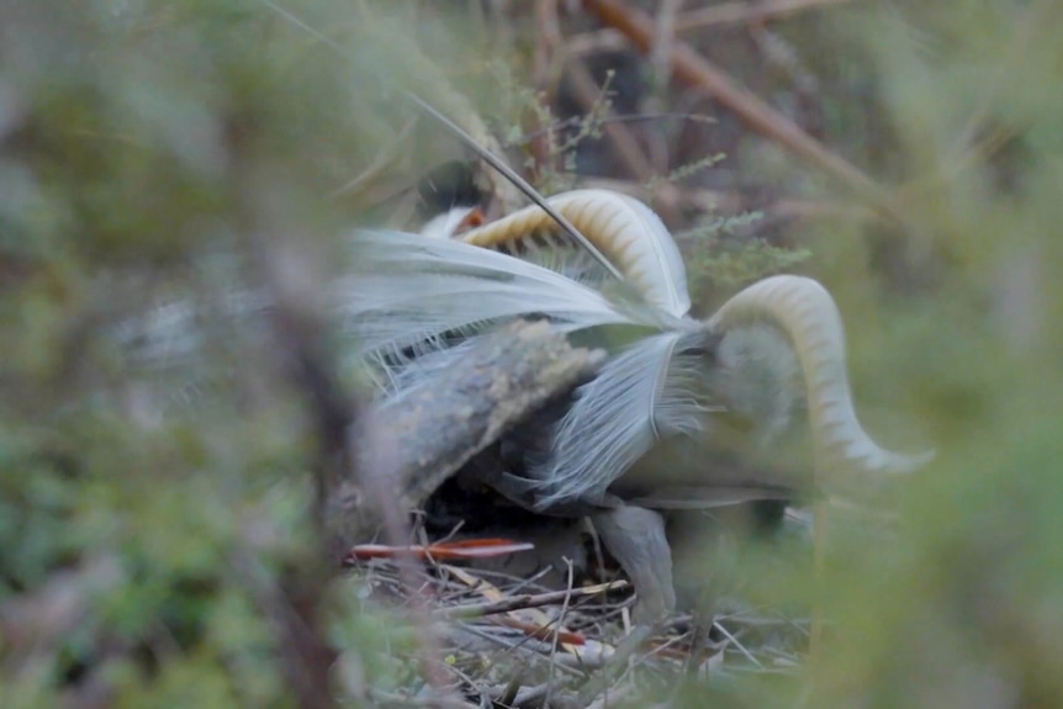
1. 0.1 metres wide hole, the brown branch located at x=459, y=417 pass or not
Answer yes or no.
yes
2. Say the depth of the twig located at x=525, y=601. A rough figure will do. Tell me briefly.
The distance between the lens and the twig located at x=525, y=601 is 1.4 metres.
